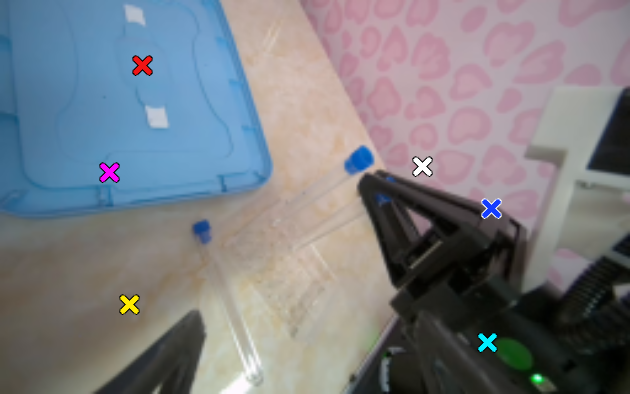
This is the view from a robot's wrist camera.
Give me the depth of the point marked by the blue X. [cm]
14.9

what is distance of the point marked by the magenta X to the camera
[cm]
20.5

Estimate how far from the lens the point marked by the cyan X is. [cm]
12.1

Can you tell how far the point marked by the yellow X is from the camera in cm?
18.6

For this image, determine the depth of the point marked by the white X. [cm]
51.1

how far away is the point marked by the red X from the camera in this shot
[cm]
25.8

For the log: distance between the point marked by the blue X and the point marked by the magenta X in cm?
31.6

